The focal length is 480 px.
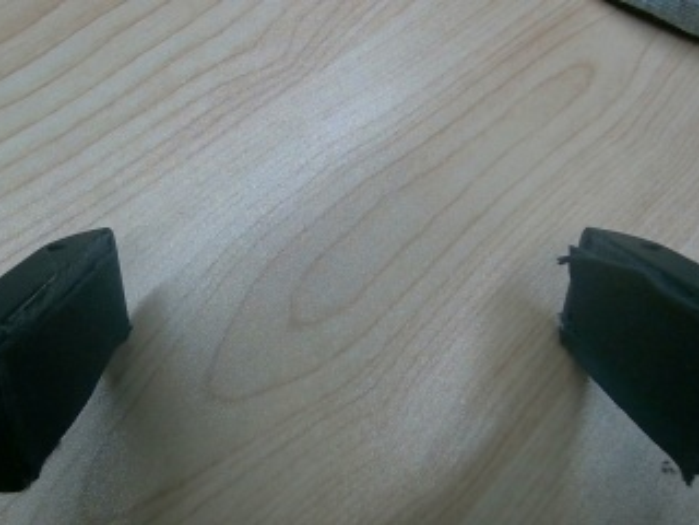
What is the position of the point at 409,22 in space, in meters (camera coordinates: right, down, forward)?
(0.016, -0.066, 0.133)

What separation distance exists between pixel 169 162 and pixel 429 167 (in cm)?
6.2

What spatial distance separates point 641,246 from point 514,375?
33 millimetres

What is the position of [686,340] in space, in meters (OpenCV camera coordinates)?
(0.045, 0.010, 0.067)

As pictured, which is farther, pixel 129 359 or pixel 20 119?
pixel 20 119

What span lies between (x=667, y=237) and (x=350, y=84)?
8.2 centimetres

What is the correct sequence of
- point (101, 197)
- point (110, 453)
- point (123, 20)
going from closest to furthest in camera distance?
point (110, 453) < point (101, 197) < point (123, 20)

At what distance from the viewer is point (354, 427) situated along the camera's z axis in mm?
90

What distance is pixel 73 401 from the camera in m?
0.068

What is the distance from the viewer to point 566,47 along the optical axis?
0.133 meters

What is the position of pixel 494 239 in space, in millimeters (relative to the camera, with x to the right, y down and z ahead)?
(32, -5, 108)

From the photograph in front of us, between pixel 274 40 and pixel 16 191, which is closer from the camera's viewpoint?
pixel 16 191

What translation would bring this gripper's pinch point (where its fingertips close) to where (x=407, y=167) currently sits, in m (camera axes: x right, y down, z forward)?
(0.013, -0.025, 0.002)

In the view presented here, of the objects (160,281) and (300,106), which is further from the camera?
(300,106)

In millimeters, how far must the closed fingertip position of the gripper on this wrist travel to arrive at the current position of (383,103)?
44

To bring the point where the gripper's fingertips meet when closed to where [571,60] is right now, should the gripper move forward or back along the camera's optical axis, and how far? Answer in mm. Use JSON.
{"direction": "forward", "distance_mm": 19}

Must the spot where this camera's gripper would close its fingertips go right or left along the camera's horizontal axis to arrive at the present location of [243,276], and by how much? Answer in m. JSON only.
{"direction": "left", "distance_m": 0.023}

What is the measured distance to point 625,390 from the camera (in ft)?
0.256

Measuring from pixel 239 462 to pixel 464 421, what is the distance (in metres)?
0.043

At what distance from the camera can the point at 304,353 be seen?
9.5cm

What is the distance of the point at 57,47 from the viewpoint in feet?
0.396

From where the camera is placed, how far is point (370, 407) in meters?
0.091

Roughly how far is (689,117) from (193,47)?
12.9cm

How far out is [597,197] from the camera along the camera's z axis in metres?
0.114

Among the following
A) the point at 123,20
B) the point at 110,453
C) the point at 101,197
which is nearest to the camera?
the point at 110,453

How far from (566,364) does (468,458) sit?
0.028 meters

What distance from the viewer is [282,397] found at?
91 mm
